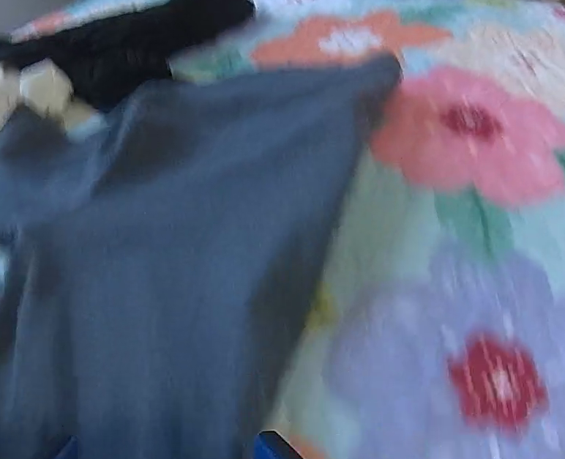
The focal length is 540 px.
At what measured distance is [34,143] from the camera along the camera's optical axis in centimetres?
41.0

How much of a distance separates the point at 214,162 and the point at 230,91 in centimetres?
8.2

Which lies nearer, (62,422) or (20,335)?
(62,422)

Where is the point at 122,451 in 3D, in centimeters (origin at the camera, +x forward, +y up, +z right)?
(20.6, -9.2, -6.5)

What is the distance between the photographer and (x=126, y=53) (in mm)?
487

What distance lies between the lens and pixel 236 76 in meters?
0.43

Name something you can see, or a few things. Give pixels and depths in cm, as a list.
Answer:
- floral bedspread [539, 254]: 27.5 cm

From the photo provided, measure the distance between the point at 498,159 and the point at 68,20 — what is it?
0.67m

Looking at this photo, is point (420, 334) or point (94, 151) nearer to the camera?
point (420, 334)

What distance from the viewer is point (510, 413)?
0.21 meters

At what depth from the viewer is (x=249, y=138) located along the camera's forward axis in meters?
0.38

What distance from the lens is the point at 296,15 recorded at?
0.59m

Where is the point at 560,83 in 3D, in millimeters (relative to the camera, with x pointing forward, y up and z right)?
(409, 130, 239)

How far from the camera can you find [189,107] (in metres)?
0.41

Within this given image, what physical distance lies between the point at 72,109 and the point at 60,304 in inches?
10.29

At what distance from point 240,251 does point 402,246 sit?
0.285ft

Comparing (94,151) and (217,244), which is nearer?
(217,244)

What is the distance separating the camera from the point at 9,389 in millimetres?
244
